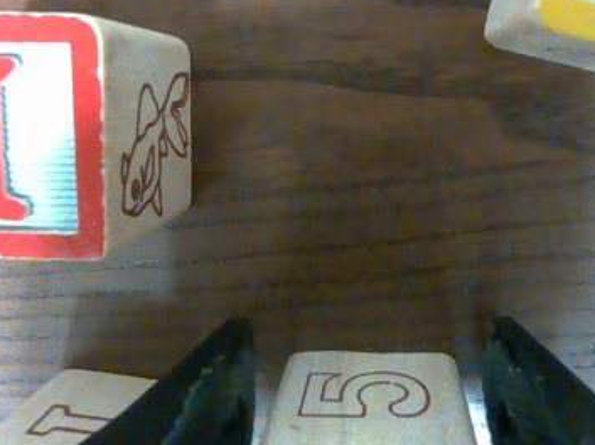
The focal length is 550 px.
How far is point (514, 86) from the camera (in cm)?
9.1
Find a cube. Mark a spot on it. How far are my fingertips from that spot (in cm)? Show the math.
Where the fingertips would meet: at (358, 349), depth ≈ 9.5 cm
Cube: at (29, 105), depth ≈ 6.4 cm
Ahead = object depth − fingertip depth = 6.4 − 9.5 = -3.1 cm
Right of the fingertips ≈ -3.8 cm
Down from the fingertips ≈ -4.0 cm
Straight-line distance = √(ahead² + right² + down²) = √((-3.1)² + (-3.8)² + (-4.0)²) = 6.3 cm
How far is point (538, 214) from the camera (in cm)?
9.4
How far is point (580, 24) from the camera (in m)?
0.06
